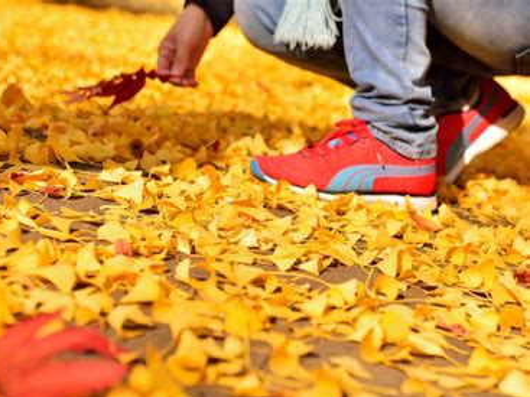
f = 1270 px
- distance from camera to the red sneaker at (353,169) in meters? Leave out the unit.
= 1.69
- Find the true width of the red sneaker at (353,169). Give it in meters. Leave out the unit.
= 0.10
- Along its longest axis, how long is the sneaker sole at (367,198) in meters? Leave out the unit.
= 0.25
- i need the depth for the sneaker sole at (367,198)
Give it in meters. Leave out the unit.
= 1.70
- Along whichever side is longest, how long is the red leaf held in hand at (116,87) in meters? Leave out the unit.
= 0.15
